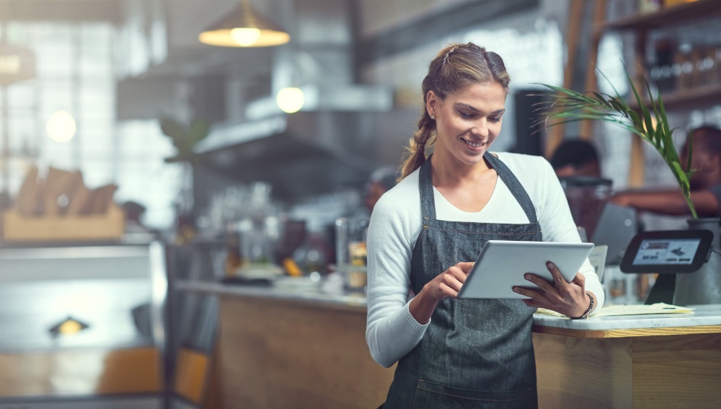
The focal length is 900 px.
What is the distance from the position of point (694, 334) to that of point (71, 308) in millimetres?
3067

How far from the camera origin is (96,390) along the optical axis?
160 inches

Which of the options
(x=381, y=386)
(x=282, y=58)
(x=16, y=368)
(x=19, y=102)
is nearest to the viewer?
(x=381, y=386)

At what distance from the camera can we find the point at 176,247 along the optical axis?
4.28 metres

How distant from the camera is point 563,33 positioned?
5.14 meters

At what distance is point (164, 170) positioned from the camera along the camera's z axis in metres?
10.6

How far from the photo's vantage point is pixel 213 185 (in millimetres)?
8102

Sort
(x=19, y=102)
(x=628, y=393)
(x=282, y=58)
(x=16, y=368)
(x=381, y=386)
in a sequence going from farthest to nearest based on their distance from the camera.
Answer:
1. (x=19, y=102)
2. (x=282, y=58)
3. (x=16, y=368)
4. (x=381, y=386)
5. (x=628, y=393)

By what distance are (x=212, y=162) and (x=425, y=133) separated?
240 inches

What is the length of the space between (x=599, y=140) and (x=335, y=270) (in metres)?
2.51

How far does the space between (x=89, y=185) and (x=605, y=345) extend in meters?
3.22

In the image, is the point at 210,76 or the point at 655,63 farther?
the point at 210,76

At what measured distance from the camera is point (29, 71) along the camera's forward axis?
512cm

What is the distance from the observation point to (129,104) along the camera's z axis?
8.71m

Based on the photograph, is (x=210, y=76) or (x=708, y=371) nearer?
(x=708, y=371)

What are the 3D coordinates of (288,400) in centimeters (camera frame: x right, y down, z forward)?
(-27, 73, 332)

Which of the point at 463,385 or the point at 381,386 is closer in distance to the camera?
the point at 463,385

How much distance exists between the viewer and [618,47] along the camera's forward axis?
4.93 metres

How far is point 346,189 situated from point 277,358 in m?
3.37

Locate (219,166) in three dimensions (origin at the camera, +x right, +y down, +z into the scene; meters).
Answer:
(-1.23, -0.33, 7.85)

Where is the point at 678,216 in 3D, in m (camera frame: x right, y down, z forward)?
(1.35, 0.05, 3.80)

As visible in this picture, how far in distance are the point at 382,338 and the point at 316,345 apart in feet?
4.54

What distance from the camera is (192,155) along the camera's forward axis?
4.94m
